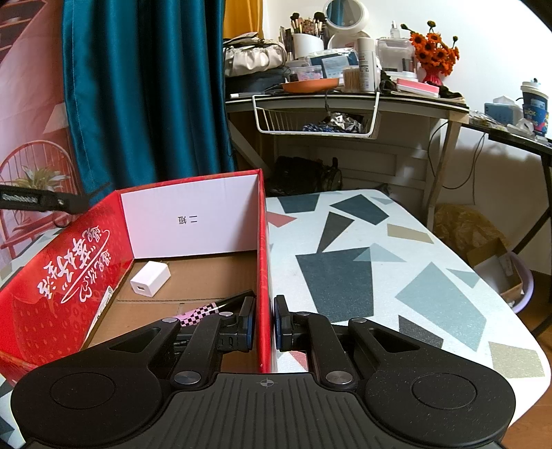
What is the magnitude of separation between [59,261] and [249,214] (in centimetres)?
24.9

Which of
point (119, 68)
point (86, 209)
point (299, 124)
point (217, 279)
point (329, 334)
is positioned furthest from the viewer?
point (299, 124)

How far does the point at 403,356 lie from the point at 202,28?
77.6 cm

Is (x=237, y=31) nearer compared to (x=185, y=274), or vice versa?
(x=185, y=274)

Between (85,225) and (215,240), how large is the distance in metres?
0.18

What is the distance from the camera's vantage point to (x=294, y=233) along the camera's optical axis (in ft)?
1.44

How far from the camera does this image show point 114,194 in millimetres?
327

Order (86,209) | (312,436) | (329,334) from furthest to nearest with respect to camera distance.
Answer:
1. (86,209)
2. (329,334)
3. (312,436)

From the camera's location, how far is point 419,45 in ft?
1.89

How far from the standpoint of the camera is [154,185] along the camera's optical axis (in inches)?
13.21

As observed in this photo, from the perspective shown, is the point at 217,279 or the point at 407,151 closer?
the point at 217,279

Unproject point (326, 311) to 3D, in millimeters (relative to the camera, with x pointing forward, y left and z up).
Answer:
(275, -67, -77)

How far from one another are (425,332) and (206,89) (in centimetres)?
70.4

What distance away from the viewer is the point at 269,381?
5.6cm

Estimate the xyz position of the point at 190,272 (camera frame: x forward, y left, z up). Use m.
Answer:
(0.347, 0.106, -0.043)

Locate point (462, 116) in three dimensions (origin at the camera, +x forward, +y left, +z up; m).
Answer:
(0.392, -0.427, 0.272)

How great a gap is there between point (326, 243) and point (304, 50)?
2.699ft

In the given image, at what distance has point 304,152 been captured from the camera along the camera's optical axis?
116.5 centimetres

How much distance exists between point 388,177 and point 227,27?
0.97 metres

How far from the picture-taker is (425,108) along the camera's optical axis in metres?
0.43

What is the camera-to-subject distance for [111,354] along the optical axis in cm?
6.0

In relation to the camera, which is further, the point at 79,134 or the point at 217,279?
the point at 79,134

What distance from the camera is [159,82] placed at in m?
0.49
